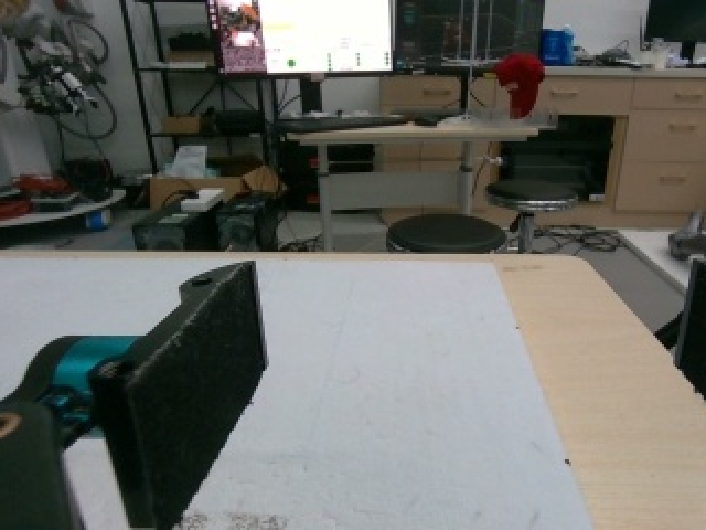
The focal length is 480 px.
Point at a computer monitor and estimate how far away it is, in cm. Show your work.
Location: (281, 38)
Opposite edges: (215, 38), (391, 38)
Size in pixels = 391 - 215 = 176 px
Real size ≈ 60.1 cm
Depth = focal length × real size / size in pixels = 480 × 60.1 / 176 = 163.9 cm
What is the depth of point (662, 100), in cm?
251.2
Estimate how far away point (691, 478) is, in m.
0.235
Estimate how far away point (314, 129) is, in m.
1.433
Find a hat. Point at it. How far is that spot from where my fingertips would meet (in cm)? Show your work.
Where the fingertips would meet: pixel (456, 292), depth ≈ 11.2 cm
Hat: pixel (521, 71), depth ≈ 151.9 cm
Ahead = object depth - fingertip depth = 151.9 - 11.2 = 140.7 cm
Right of the fingertips ≈ 31.9 cm
Down from the fingertips ≈ -61.7 cm
Straight-line distance = √(ahead² + right² + down²) = √(140.7² + 31.9² + (-61.7)²) = 156.9 cm
